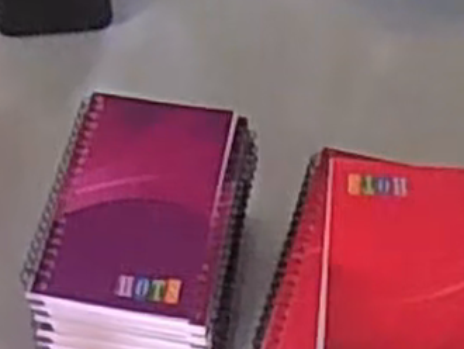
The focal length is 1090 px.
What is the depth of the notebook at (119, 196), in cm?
56.5
